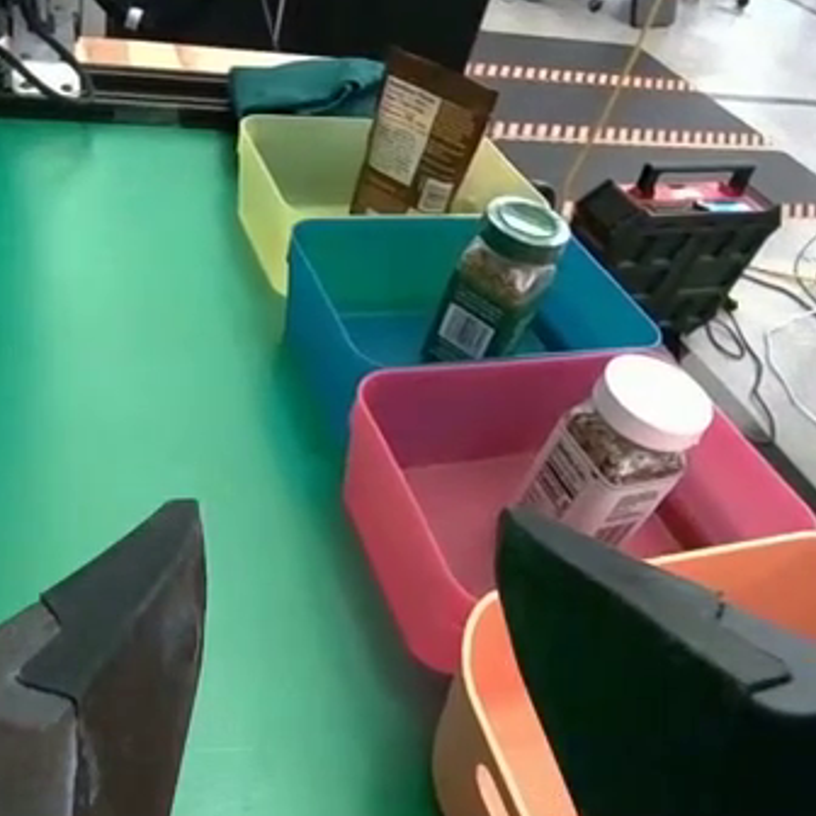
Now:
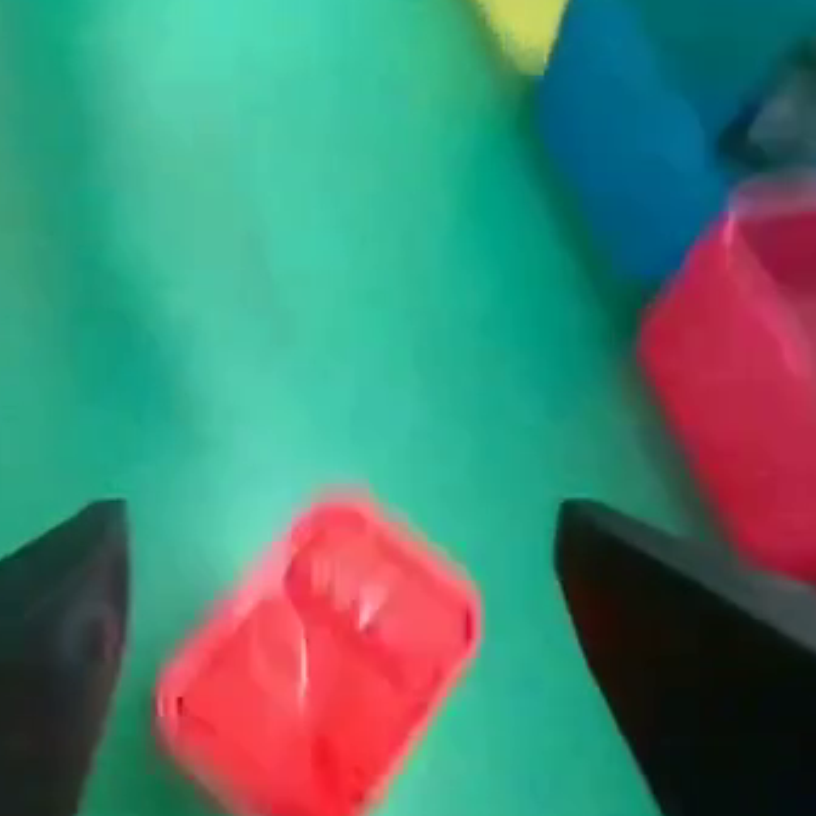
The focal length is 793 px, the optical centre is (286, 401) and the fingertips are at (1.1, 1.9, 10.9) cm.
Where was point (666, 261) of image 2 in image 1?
[353, 434]
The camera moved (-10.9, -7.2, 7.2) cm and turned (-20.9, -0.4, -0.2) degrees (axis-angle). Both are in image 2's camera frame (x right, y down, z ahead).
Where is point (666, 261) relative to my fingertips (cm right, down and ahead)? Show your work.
Same point in image 1: (353, 434)
Lens distortion: small
Without the rotation = (353, 434) rotated by (20.9, 0.4, 0.2) degrees = (363, 136)
Disparity in x = 363 − 666 = -303 px
Pixels from centre = 363 − 286 = 77 px
Depth = (focal length × move right − pixels from centre × move ahead) ÷ disparity = (793 × (-10.9) − 77 × 7.2) ÷ (-303) = (-8643.7 − 554.4) ÷ (-303) = -9198.1 ÷ (-303) = 30.4 cm
Right of the camera = (x − centre x) × depth ÷ focal length = (666 − 286) × 30.4 ÷ 793 = 14.6 cm
Down from the camera = (y − centre y) × depth ÷ focal length = (261 − 401) × 30.4 ÷ 793 = -5.4 cm
From the fingertips = (right, down, depth) − fingertips = (14.6, -5.4, 30.4) − (1.1, 1.9, 10.9) = (13.5, -7.3, 19.5) cm
Between the fingers? no
